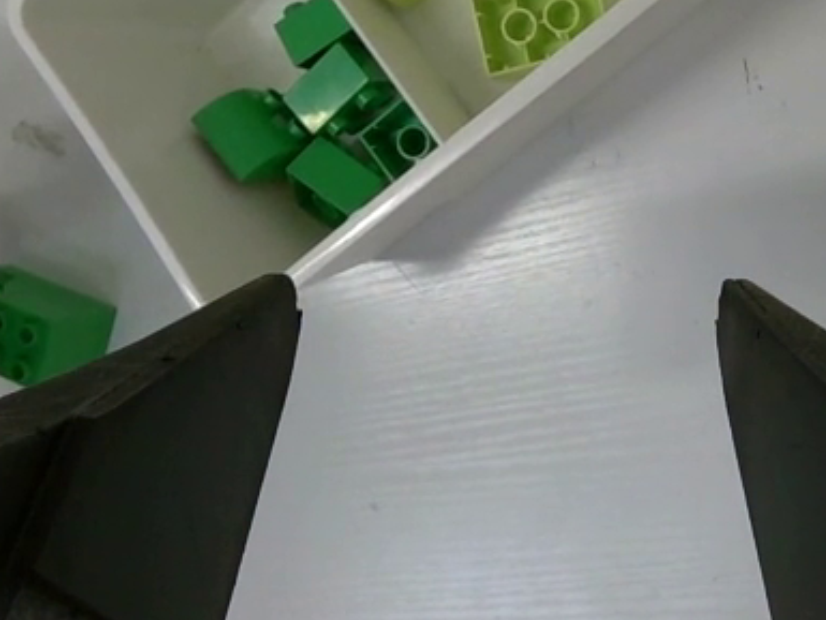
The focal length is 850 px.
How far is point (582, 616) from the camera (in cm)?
33.1
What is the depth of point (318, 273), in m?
0.267
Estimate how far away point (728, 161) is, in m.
0.317
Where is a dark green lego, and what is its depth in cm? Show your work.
Location: (247, 129)
Endpoints: (223, 95), (282, 172)
Size in the image = √((282 - 223)² + (172 - 95)²) = 97 px
Physical size ≈ 3.6 cm
Depth = focal length × physical size / size in the image = 850 × 3.6 / 97 = 31.5 cm
